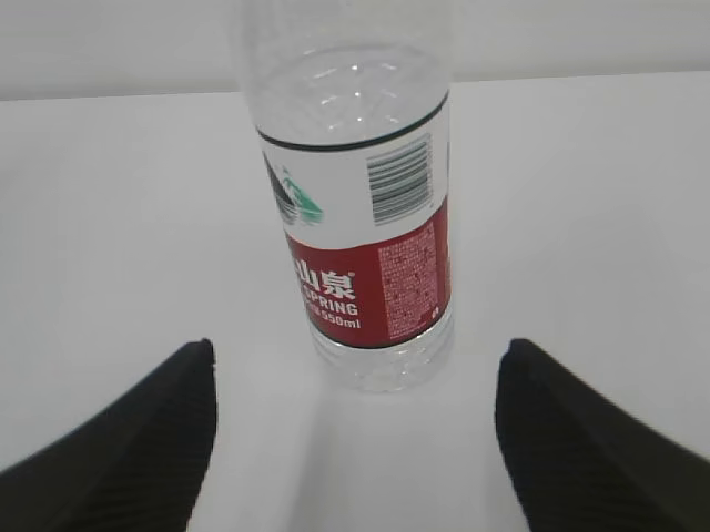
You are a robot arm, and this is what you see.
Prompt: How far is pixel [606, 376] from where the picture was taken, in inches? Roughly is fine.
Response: 9in.

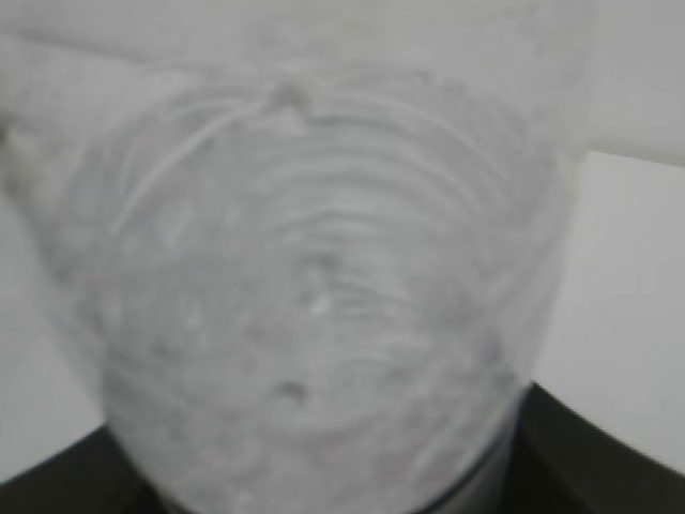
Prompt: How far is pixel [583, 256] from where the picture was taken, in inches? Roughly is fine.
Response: 14in.

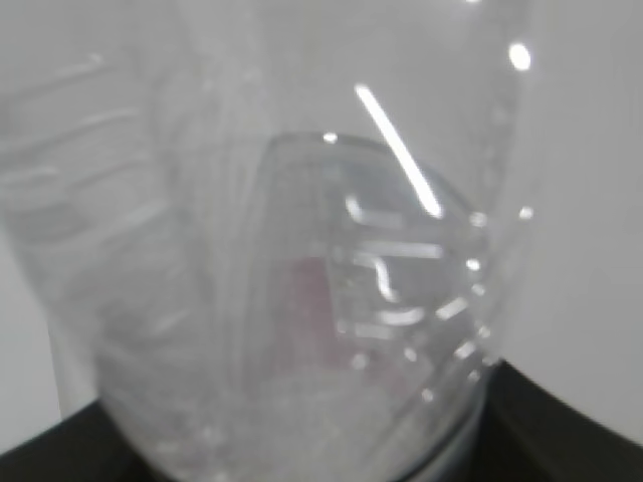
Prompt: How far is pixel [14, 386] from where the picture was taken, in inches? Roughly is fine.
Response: 15in.

